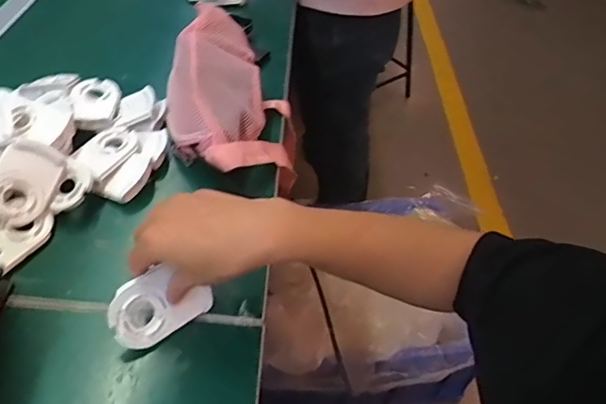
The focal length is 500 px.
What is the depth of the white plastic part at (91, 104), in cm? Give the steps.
Edges: (97, 78), (97, 132)
Real size ~ 6.7 cm
Apparent size = 132 - 78 = 54 px
Depth = focal length * real size / apparent size = 500 * 6.7 / 54 = 62.0 cm
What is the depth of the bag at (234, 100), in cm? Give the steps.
Edges: (200, 3), (287, 195)
Real size ~ 27.9 cm
Apparent size = sqrt((287 - 200)**2 + (195 - 3)**2) = 211 px
Depth = focal length * real size / apparent size = 500 * 27.9 / 211 = 66.1 cm
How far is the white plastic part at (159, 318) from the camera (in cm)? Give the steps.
Edges: (117, 342), (208, 285)
Real size ~ 9.1 cm
Apparent size = sqrt((208 - 117)**2 + (342 - 285)**2) = 107 px
Depth = focal length * real size / apparent size = 500 * 9.1 / 107 = 42.5 cm
